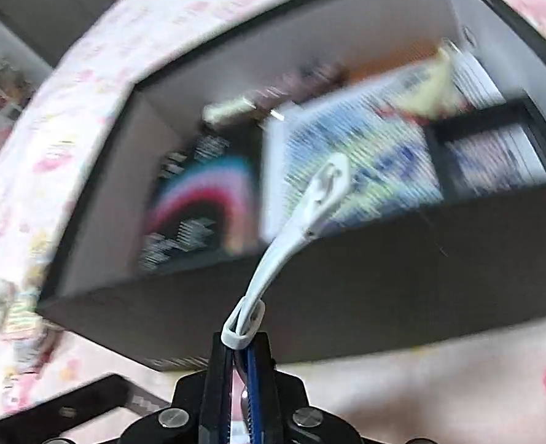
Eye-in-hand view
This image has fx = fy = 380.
**Question:** Tell me how much more distant pixel [369, 37] is than pixel [446, 370]. Measure in centimeters.
**Answer:** 13 cm

**Question:** If I'm looking through this camera, how far away is pixel [174, 116] in centimeters?
**Answer:** 36 cm

**Question:** Pixel [115, 101] further away than pixel [28, 250]?
**Answer:** Yes

**Question:** Pixel [447, 317] or pixel [270, 141], which one's closer?
**Answer:** Pixel [447, 317]

**Question:** Please give distance of pixel [270, 141] from pixel [447, 317]. Measure in centimeters.
**Answer:** 17 cm

**Question:** Give an estimate of the distance between pixel [446, 370] and pixel [115, 101]. Measure in centimeters.
**Answer:** 62 cm

